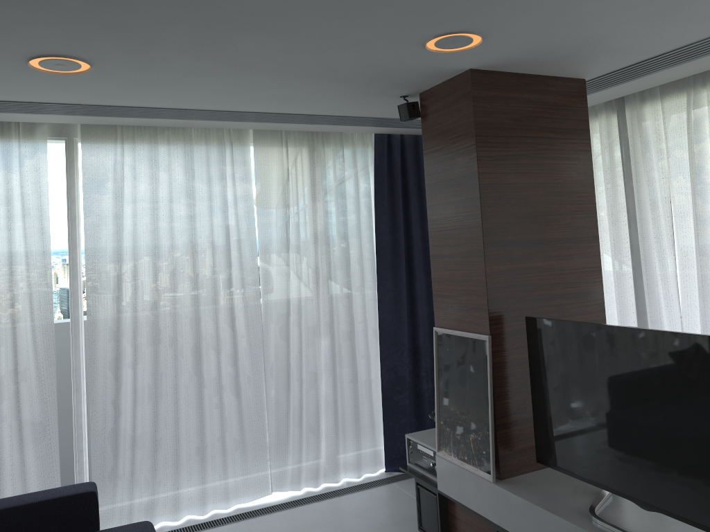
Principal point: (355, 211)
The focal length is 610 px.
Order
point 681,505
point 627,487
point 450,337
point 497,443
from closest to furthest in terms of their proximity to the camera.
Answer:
point 681,505
point 627,487
point 497,443
point 450,337

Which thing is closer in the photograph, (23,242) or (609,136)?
(23,242)

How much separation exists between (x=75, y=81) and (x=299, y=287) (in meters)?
2.09

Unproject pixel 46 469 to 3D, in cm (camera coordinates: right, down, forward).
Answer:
(-185, 155, 367)

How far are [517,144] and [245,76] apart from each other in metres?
1.44

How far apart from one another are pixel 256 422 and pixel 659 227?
2.94 m

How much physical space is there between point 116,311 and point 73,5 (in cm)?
225

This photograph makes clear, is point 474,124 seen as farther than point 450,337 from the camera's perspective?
No

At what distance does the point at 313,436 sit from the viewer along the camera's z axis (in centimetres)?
434

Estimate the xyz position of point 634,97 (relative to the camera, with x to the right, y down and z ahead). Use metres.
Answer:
(1.82, -0.75, 4.00)

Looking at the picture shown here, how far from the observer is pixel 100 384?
3.81 m

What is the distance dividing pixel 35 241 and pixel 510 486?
9.99 feet

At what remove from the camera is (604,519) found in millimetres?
2511

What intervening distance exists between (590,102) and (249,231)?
8.06ft

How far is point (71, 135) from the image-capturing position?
3.95 meters

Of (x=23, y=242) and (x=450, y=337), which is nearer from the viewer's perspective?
(x=450, y=337)

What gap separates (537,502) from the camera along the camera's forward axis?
2.71m

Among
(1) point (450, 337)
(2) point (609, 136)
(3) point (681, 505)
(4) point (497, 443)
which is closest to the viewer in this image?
(3) point (681, 505)

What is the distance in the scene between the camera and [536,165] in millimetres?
3247

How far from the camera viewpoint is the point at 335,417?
441 centimetres

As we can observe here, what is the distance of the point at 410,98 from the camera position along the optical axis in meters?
3.66

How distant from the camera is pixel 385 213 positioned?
473 centimetres

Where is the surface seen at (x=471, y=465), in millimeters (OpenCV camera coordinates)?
(593, 1298, 3129)
